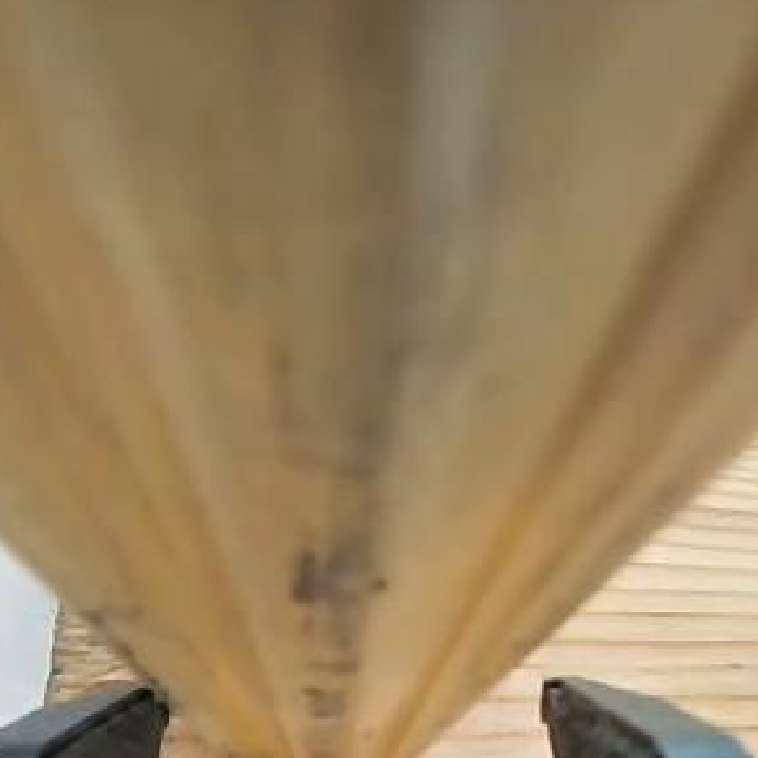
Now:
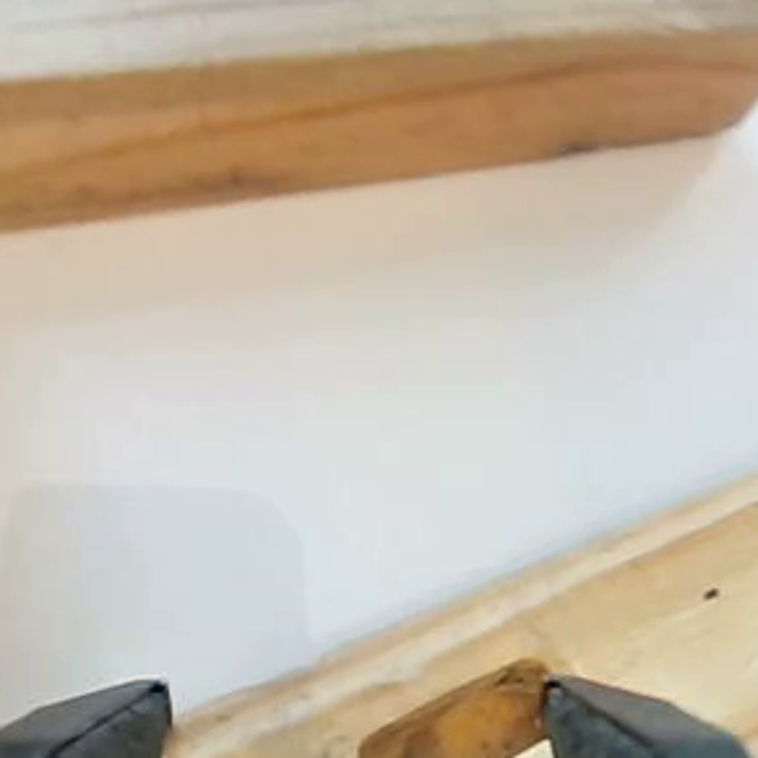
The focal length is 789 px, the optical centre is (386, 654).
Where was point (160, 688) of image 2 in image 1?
on the gripper
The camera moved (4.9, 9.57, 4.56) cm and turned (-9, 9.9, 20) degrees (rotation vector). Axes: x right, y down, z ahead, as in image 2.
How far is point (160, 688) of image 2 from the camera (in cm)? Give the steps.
Match in image 1: it moves with the camera, so can't triangulate
Estimated depth ~ 9.5 cm
